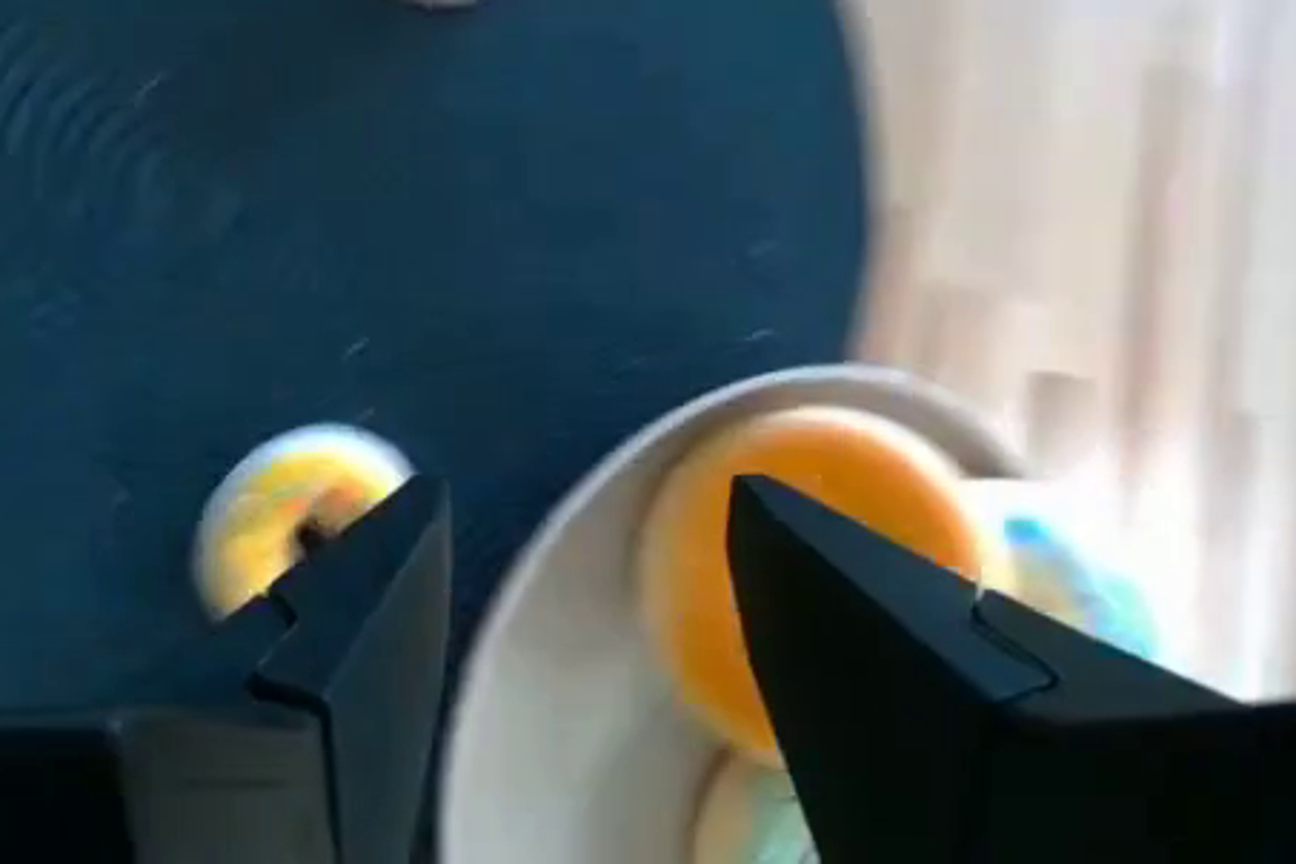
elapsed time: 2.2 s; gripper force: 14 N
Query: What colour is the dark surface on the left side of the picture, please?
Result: It is dark blue.
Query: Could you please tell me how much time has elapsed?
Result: The elapsed time is 2.2 s.
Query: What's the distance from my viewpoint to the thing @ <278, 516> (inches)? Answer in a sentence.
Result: I'd estimate 7.7 inches.
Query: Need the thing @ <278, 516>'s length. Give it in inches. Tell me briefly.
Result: About 1.9 inches, I think.
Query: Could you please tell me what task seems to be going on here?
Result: The gripper seems to be moving small round objects into or out of a pale dish.
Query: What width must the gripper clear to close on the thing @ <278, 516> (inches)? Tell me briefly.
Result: Around 0.8 inches across.
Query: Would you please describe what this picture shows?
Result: A black two-jawed gripper is over a dark blue surface, with a small yellow and white round object on the left and a pale dish holding an orange round object on the right, beside a light wood-patterned area.
